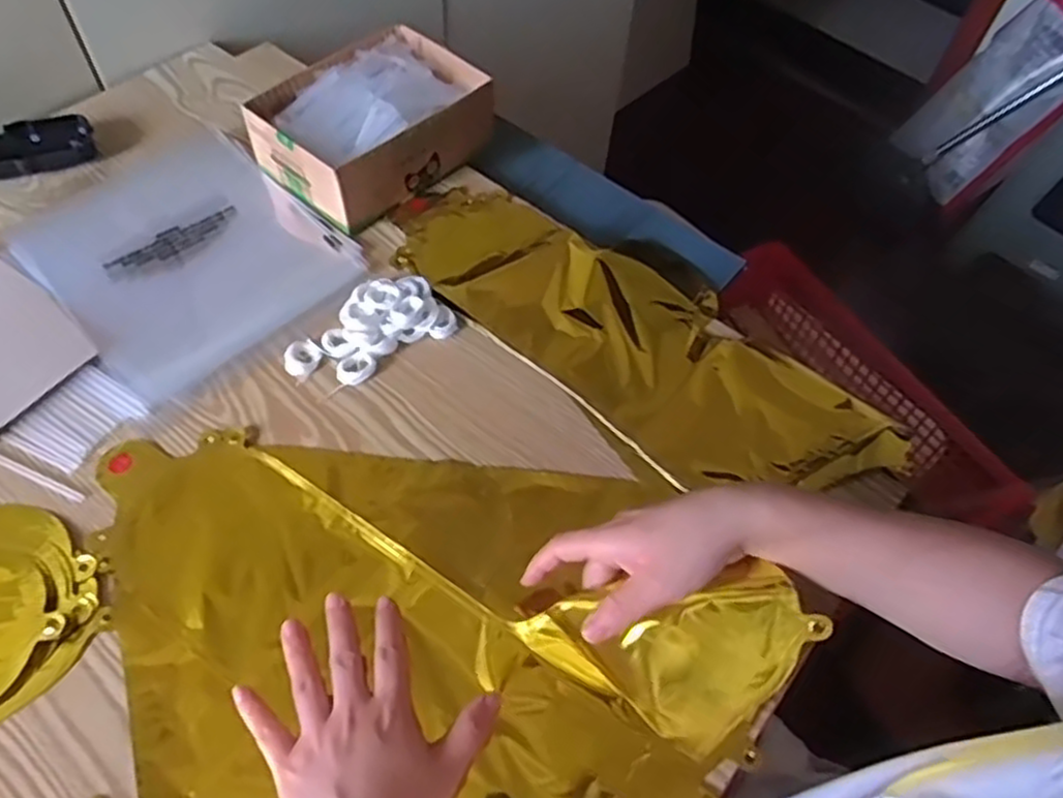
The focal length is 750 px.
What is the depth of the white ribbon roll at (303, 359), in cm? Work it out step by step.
Edges: (302, 339), (302, 379)
Physical size ≈ 3.0 cm
Size in the image = 379 - 339 = 40 px
Distance from the camera = focal length · physical size / size in the image = 750 · 3.0 / 40 = 56.2 cm
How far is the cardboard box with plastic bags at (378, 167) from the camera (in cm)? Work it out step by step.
Edges: (281, 185), (483, 71)
Physical size ≈ 20.5 cm
Size in the image = √((483 - 281)² + (185 - 71)²) = 232 px
Distance from the camera = focal length · physical size / size in the image = 750 · 20.5 / 232 = 66.3 cm
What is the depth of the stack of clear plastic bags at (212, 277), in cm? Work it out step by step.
Edges: (102, 364), (322, 220)
Physical size ≈ 21.6 cm
Size in the image = √((322 - 102)² + (364 - 220)²) = 263 px
Distance from the camera = focal length · physical size / size in the image = 750 · 21.6 / 263 = 61.6 cm
